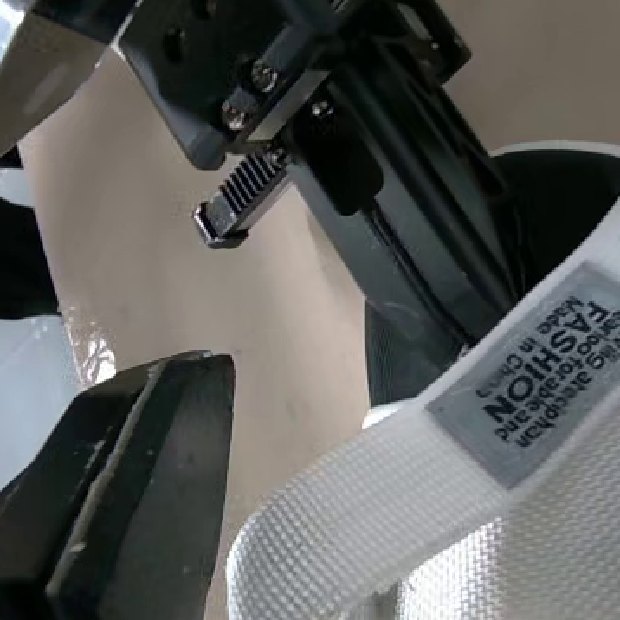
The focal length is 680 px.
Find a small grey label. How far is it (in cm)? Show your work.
Pixel: (518, 404)
Opposite edges: (516, 328), (593, 405)
Size in the image = sqrt((593 - 516)**2 + (405 - 328)**2) = 109 px
True size ~ 1.5 cm
Depth = focal length * true size / size in the image = 680 * 1.5 / 109 = 9.4 cm
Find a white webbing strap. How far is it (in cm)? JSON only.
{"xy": [437, 470], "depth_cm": 9.1}
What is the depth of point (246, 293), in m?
0.194
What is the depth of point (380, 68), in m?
0.122
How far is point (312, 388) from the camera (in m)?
0.179
